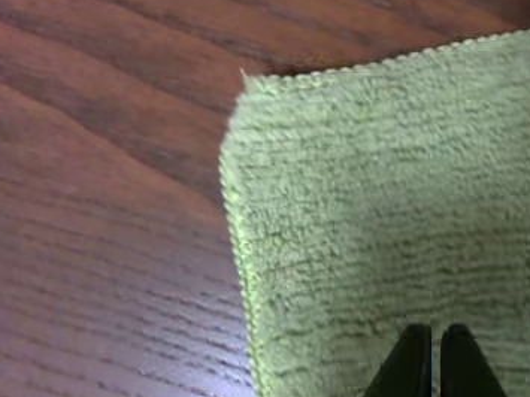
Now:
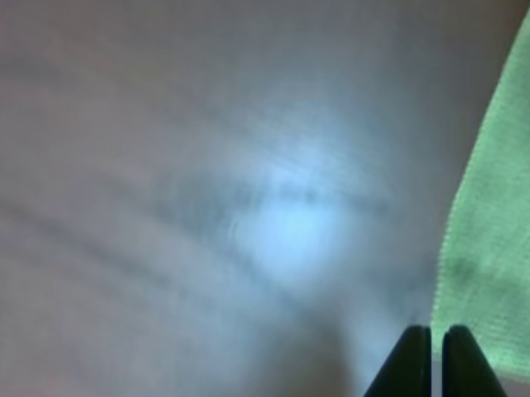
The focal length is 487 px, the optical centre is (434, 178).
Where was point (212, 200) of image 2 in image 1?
out of view
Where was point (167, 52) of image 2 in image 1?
out of view
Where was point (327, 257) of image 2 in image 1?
out of view
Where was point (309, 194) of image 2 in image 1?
out of view
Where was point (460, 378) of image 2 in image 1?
on the gripper
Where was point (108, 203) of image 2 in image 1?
out of view
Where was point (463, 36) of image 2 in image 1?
out of view
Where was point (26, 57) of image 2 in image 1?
out of view
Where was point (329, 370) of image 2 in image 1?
out of view
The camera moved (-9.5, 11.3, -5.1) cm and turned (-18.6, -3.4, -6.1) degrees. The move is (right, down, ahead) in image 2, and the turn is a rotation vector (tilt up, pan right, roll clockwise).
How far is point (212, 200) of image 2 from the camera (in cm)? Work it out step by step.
Match in image 1: out of view, so can't triangulate
Depth ≈ 20.7 cm
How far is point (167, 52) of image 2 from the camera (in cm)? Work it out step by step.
Match in image 1: out of view, so can't triangulate
Depth ≈ 19.2 cm
